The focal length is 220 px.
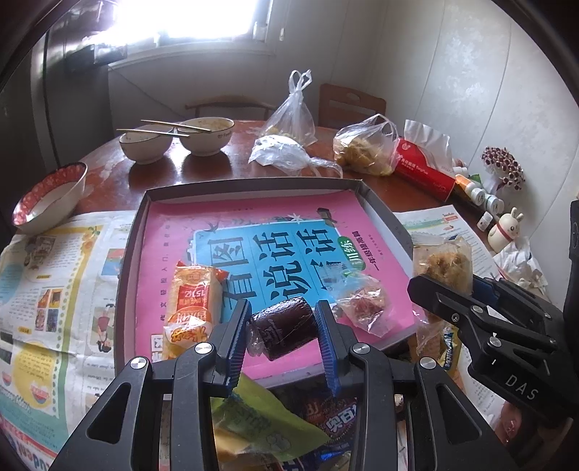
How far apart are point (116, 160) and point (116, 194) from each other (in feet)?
0.51

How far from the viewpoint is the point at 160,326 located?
0.15 metres

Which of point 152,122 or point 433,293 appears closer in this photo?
point 433,293

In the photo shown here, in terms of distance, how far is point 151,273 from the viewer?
18.4cm

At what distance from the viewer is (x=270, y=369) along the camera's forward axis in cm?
15.1

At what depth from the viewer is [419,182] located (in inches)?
17.25

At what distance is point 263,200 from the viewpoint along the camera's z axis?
28.5cm

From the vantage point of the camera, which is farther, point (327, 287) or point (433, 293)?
point (327, 287)

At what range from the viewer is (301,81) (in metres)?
0.36

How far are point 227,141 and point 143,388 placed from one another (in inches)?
16.50

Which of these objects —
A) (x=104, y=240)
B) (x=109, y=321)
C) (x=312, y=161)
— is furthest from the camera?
(x=312, y=161)

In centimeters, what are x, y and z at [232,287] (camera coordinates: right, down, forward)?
(-4.7, 3.5, 19.5)

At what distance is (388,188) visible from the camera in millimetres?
407

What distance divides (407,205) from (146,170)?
19.26 inches

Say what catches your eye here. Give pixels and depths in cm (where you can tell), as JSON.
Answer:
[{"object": "clear-wrapped red snack", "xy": [362, 308]}, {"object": "dark brown wrapped cake", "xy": [284, 328], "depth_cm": 10.0}, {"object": "orange snack packet", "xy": [192, 301], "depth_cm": 15.2}, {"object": "shallow grey box lid", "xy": [253, 187], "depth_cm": 27.6}, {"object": "red-rimmed bowl", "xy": [51, 198]}, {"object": "red tissue pack", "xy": [423, 170], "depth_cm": 41.8}]

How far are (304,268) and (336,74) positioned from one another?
1345 millimetres

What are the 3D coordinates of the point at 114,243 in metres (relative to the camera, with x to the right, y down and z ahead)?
(-0.203, -0.006, 0.211)

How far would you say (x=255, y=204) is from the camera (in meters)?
0.28
